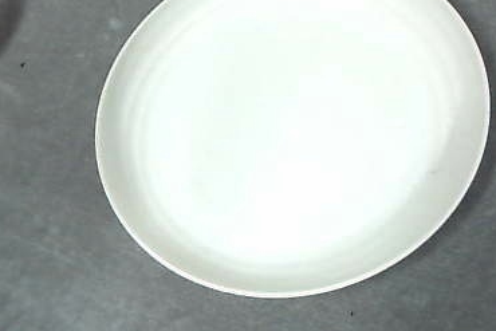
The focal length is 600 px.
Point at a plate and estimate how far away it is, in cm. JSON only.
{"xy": [295, 121], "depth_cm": 33.8}
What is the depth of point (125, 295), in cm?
33.4
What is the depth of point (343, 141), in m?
0.32
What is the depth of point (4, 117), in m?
0.40
